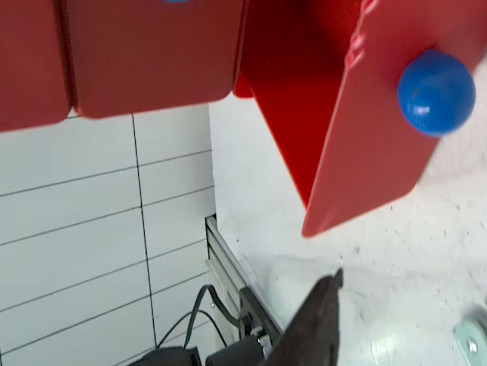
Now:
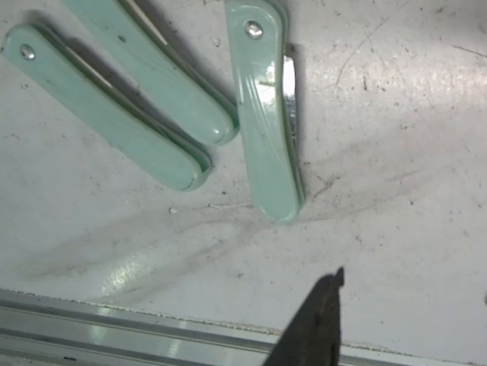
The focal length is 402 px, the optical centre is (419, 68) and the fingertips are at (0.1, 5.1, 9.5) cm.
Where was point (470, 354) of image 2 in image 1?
out of view
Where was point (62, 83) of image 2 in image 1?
out of view
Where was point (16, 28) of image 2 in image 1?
[470, 320]
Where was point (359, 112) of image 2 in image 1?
out of view
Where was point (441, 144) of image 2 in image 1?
out of view
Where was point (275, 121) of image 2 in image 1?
out of view
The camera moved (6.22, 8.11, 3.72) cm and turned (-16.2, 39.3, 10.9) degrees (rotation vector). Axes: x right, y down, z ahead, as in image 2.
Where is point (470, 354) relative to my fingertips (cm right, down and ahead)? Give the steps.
In image 1: out of view, so can't triangulate
Estimated depth ≈ 20.7 cm
Right of the camera ≈ 2.6 cm
Down from the camera ≈ 13.8 cm
Offset = (right, down, depth) − fingertips = (2.6, 13.8, 20.7) − (0.1, 5.1, 9.5) = (2.5, 8.7, 11.2) cm
Between the fingers? no
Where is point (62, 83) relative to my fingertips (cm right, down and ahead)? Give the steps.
In image 1: out of view, so can't triangulate
Estimated depth ≈ 17.1 cm
Right of the camera = (x − centre x) × depth ÷ focal length = (62 − 419) × 17.1 ÷ 402 = -15.2 cm
Down from the camera = (y − centre y) × depth ÷ focal length = (83 − 68) × 17.1 ÷ 402 = 0.6 cm
Offset = (right, down, depth) − fingertips = (-15.2, 0.6, 17.1) − (0.1, 5.1, 9.5) = (-15.3, -4.5, 7.6) cm
Between the fingers? no
